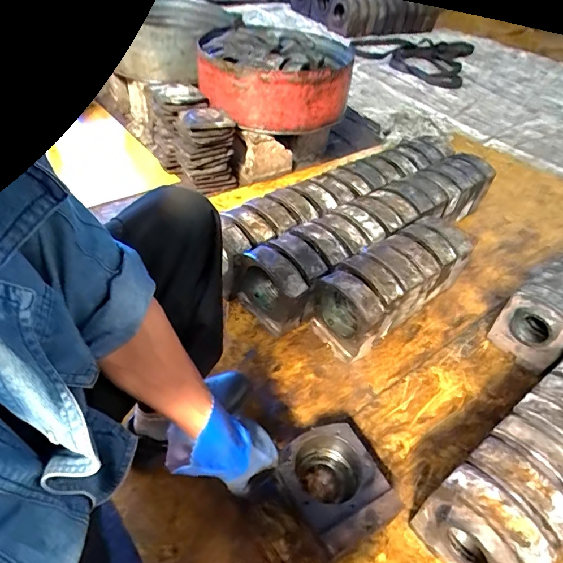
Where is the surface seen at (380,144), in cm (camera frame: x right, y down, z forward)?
(36.9, -50.9, 153.4)

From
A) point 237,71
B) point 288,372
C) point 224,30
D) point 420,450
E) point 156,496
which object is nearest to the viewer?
point 156,496

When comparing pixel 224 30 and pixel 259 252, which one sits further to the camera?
pixel 224 30

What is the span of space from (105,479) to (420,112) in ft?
5.237

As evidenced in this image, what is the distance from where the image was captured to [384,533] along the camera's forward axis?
2.435ft

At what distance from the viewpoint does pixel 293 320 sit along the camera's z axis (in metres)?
1.033

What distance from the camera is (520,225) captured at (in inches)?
50.17

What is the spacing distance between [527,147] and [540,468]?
1.020 meters

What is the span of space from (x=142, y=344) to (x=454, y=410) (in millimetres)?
757

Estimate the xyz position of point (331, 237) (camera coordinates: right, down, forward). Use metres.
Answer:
(0.122, -0.107, 1.005)

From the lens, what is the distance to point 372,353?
3.370ft

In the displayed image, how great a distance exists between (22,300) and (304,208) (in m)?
0.882

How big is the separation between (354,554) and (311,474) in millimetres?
150

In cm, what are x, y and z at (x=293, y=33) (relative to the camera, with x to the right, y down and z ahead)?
(4.3, -87.8, 146.3)

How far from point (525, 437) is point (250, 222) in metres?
0.729

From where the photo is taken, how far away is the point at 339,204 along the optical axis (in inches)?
44.13

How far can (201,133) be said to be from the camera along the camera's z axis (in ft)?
4.183

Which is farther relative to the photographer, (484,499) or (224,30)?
(224,30)

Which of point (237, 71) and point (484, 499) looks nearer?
point (484, 499)

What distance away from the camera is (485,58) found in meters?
1.151

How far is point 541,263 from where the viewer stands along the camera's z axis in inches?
45.55

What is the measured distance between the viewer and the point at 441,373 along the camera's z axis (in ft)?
3.266

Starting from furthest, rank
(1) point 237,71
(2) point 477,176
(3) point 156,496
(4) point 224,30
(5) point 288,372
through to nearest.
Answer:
(4) point 224,30 → (1) point 237,71 → (2) point 477,176 → (5) point 288,372 → (3) point 156,496
